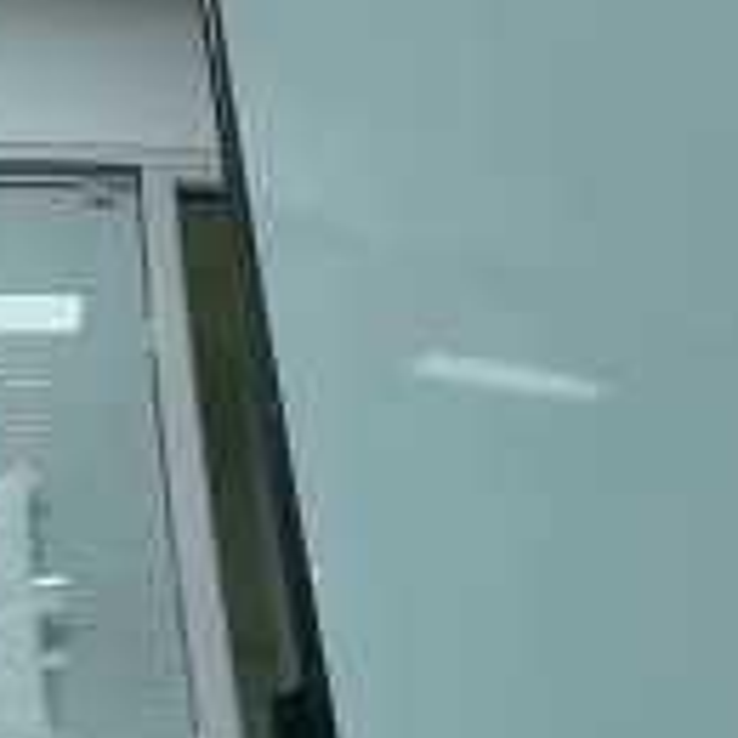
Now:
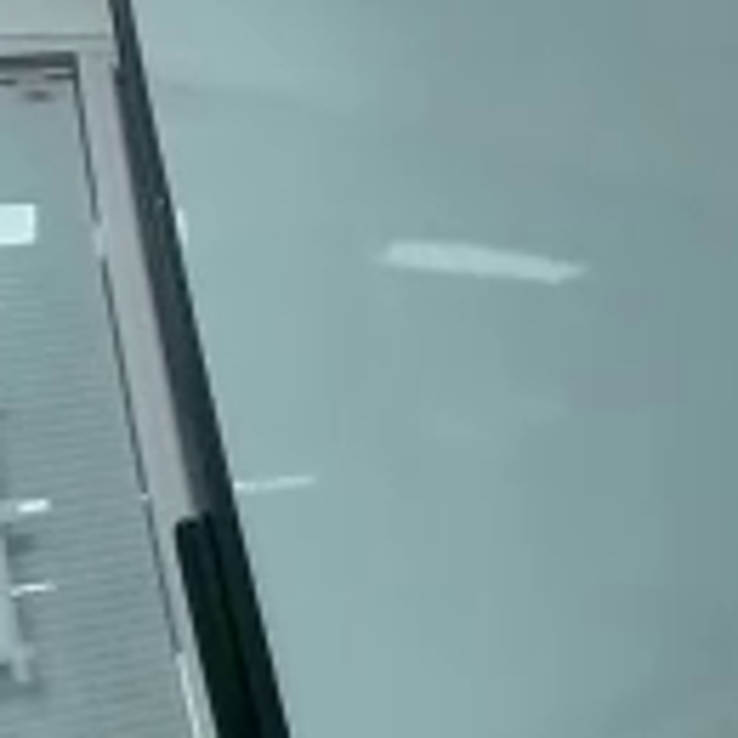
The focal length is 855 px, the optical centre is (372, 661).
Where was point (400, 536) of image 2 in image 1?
out of view
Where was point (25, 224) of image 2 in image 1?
[75, 314]
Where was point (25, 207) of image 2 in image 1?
[77, 298]
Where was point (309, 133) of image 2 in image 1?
[430, 395]
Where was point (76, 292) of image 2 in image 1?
[123, 383]
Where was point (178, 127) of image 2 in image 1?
[293, 335]
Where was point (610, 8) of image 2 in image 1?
[706, 398]
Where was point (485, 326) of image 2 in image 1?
[580, 606]
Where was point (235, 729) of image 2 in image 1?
out of view
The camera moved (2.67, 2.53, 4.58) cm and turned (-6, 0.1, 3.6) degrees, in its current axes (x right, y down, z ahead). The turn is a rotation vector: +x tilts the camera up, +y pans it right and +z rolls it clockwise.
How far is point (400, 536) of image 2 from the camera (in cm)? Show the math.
Same point in image 1: out of view, so can't triangulate
Depth by eye ~ 19.5 cm
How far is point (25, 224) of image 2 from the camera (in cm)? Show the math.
Same point in image 1: (75, 314)
Lens distortion: too large to triangulate
Depth by eye ~ 129.8 cm
